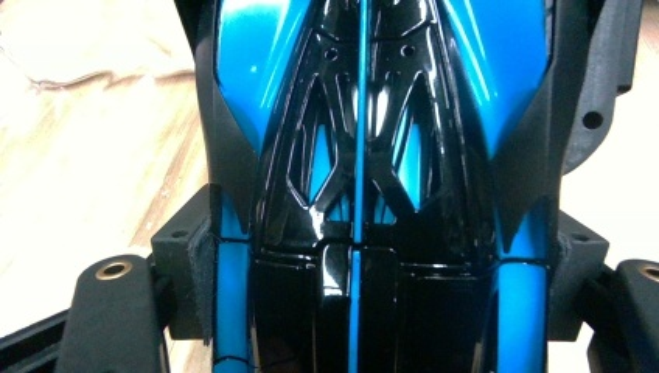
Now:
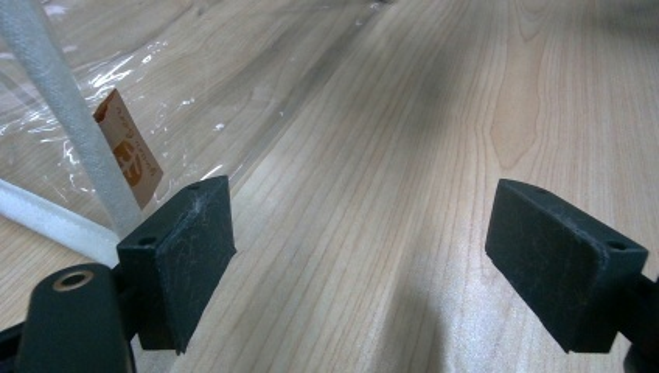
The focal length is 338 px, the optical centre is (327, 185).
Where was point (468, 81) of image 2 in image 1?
hidden
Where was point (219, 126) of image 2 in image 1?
hidden
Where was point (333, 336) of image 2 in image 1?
out of view
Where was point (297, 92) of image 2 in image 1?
hidden
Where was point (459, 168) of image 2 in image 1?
hidden
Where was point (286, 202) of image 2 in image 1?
out of view
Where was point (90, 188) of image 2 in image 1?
out of view
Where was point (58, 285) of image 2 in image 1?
on the gripper
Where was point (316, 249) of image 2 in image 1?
out of view
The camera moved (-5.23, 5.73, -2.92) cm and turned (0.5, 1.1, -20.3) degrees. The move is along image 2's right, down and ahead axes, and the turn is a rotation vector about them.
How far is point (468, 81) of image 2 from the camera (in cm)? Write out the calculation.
In image 1: hidden, so can't triangulate
Depth by eye ≈ 19.4 cm
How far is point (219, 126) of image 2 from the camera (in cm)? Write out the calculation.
In image 1: hidden, so can't triangulate
Depth by eye ≈ 16.0 cm
